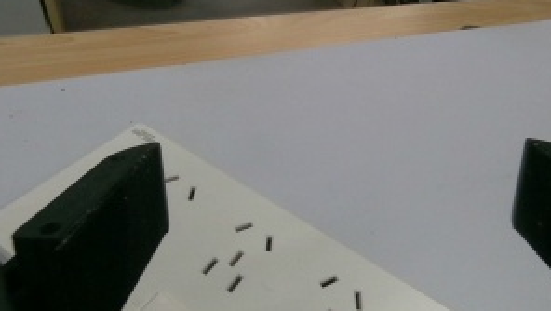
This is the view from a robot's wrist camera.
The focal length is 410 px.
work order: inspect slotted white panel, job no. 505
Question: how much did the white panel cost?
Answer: can't tell from the photo

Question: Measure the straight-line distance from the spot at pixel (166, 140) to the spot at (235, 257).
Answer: 3.0in.

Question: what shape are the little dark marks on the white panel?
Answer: they're short, narrow rectangles, like little slots.

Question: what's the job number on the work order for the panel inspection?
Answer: job no. 505

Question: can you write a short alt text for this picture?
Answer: a white panel with small dark slots lies on a pale surface between two black gripper fingers.

